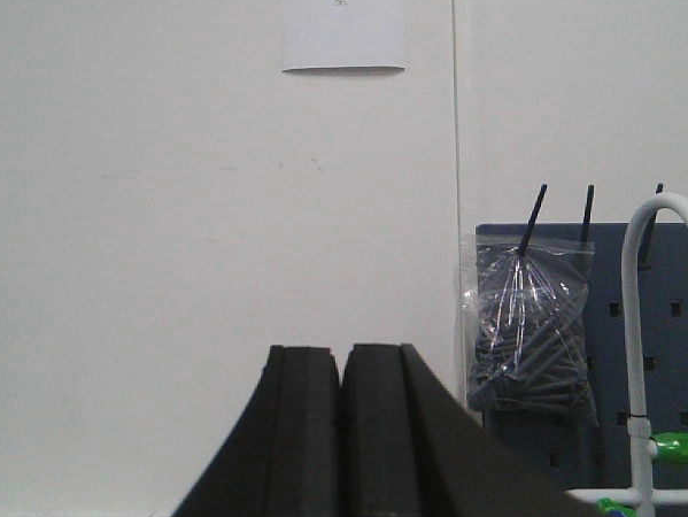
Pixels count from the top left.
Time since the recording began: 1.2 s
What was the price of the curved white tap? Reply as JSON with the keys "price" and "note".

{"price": null, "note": "can't tell from the photo"}

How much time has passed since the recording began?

1.2 s

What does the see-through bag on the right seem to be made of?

Clear plastic

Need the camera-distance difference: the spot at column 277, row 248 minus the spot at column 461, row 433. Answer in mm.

812 millimetres

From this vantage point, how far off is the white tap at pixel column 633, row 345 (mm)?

726 millimetres

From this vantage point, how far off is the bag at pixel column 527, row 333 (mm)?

811 millimetres

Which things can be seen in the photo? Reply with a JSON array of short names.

["white wall or panel", "sheet of white paper", "clear bag", "dark pegboard", "black rods", "curved white tap", "green fittings", "dark gripper fingers"]

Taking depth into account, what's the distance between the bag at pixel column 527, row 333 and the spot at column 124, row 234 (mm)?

626 millimetres

